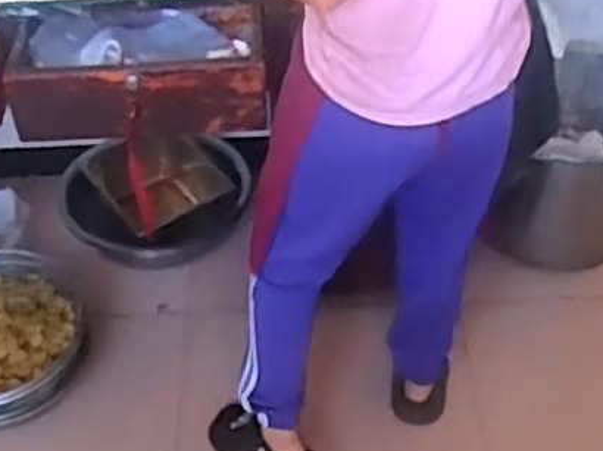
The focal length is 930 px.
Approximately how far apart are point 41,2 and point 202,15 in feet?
0.94

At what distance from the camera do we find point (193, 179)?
2177mm

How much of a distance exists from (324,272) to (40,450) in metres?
0.66

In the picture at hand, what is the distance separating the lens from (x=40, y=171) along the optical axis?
218.6 cm

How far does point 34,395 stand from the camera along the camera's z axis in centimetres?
167.4

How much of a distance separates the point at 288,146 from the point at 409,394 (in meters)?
0.64

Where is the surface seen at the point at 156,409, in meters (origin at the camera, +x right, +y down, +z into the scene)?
(-0.288, 0.366, 1.814)

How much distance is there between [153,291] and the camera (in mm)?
1921

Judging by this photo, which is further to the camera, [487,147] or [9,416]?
[9,416]

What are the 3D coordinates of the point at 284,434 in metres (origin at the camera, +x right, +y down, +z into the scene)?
(-0.030, 0.365, 1.603)

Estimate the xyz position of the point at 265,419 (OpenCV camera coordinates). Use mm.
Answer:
(-63, 338, 1594)

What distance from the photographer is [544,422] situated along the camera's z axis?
1.80 meters

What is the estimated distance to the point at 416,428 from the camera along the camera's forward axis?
1.77m

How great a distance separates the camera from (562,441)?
5.804 ft

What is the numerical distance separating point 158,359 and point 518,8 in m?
1.01

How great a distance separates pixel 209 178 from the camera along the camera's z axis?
218.3 centimetres

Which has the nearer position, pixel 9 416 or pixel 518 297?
pixel 9 416

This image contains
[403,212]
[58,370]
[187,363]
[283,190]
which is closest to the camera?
[283,190]

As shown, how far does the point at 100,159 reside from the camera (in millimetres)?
2082

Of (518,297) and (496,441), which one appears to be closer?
(496,441)

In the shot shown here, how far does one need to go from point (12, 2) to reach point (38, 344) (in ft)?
2.12

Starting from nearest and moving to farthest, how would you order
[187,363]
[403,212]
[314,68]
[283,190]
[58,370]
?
[314,68], [283,190], [403,212], [58,370], [187,363]
